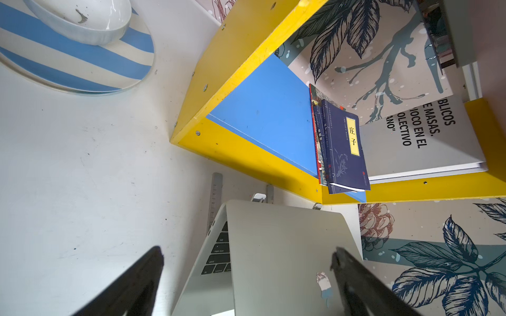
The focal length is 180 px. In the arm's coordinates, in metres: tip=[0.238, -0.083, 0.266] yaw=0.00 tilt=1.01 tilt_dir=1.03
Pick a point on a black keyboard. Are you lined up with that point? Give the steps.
Black keyboard: at (218, 263)
Where the gripper would land if it went straight down: (147, 233)
Offset right in the picture ≈ 0.087 m
Offset up in the picture ≈ -0.040 m
Picture right, in the arm's axes = (cos(yaw), sin(yaw)) = (cos(0.00), sin(0.00)) = (1.000, 0.000)
Picture up, in the arm's axes = (-sin(yaw), cos(yaw)) = (0.000, 1.000)
Move = offset right · picture right + offset up · picture up = 0.087 · (1.000, 0.000) + (-0.040) · (0.000, 1.000) = (0.087, -0.040) m
Goal = tip + move = (0.238, -0.083) + (0.087, -0.040) = (0.325, -0.123) m
Distance to move = √(0.087² + (-0.040)²) = 0.096 m
Lined up (within 0.02 m)? 0.096 ≥ 0.02, so no
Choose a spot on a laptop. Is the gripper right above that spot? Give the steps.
Laptop: at (261, 270)
Where the gripper would land if it went straight down: (147, 233)
Offset right in the picture ≈ 0.088 m
Offset up in the picture ≈ -0.033 m
Picture right, in the arm's axes = (cos(yaw), sin(yaw)) = (cos(0.00), sin(0.00)) = (1.000, 0.000)
Picture up, in the arm's axes = (-sin(yaw), cos(yaw)) = (0.000, 1.000)
Move = offset right · picture right + offset up · picture up = 0.088 · (1.000, 0.000) + (-0.033) · (0.000, 1.000) = (0.088, -0.033) m
Goal = tip + move = (0.238, -0.083) + (0.088, -0.033) = (0.326, -0.116) m
Distance to move = √(0.088² + (-0.033)²) = 0.094 m
Lined up (within 0.02 m)? 0.094 ≥ 0.02, so no
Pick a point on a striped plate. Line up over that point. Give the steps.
Striped plate: at (72, 66)
Where the gripper would land if it went straight down: (147, 233)
Offset right in the picture ≈ -0.141 m
Offset up in the picture ≈ 0.220 m
Picture right, in the arm's axes = (cos(yaw), sin(yaw)) = (cos(0.00), sin(0.00)) = (1.000, 0.000)
Picture up, in the arm's axes = (-sin(yaw), cos(yaw)) = (0.000, 1.000)
Move = offset right · picture right + offset up · picture up = -0.141 · (1.000, 0.000) + 0.220 · (0.000, 1.000) = (-0.141, 0.220) m
Goal = tip + move = (0.238, -0.083) + (-0.141, 0.220) = (0.097, 0.137) m
Distance to move = √((-0.141)² + 0.220²) = 0.261 m
Lined up before moving (within 0.02 m)? 0.261 ≥ 0.02, so no
